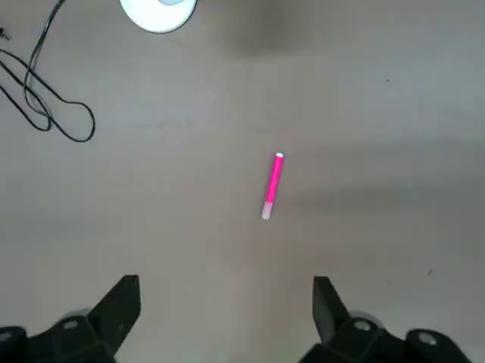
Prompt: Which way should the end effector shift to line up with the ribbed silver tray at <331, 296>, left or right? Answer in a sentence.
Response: The camera can't see the ribbed silver tray from here.

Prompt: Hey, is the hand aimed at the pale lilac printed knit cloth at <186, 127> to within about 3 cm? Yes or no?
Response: I don't see the pale lilac printed knit cloth anywhere in the frame.

